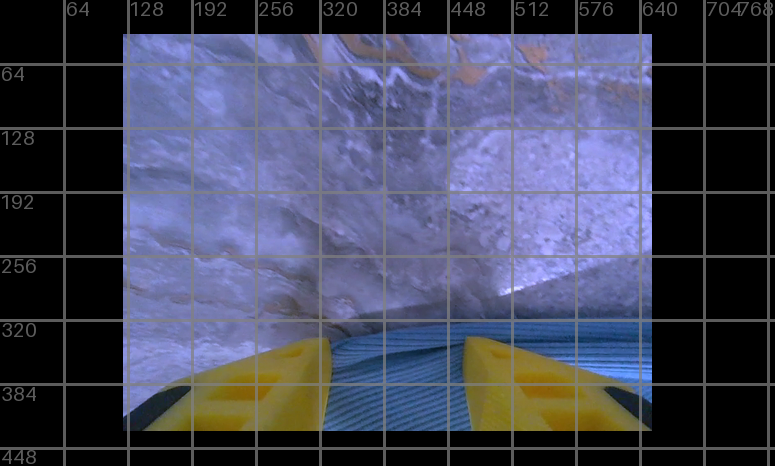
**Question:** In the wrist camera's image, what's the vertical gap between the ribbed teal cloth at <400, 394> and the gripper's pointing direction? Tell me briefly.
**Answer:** Around 15 mm down, I think.

